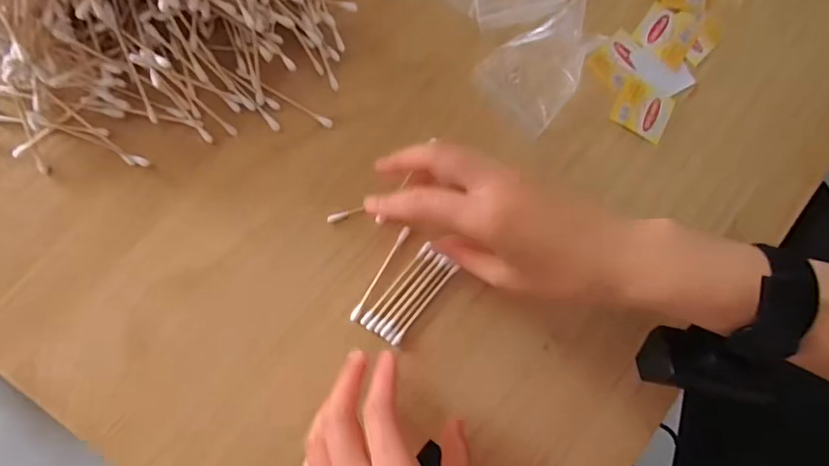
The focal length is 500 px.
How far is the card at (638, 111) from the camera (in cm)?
37.0
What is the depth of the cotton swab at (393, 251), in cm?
33.2
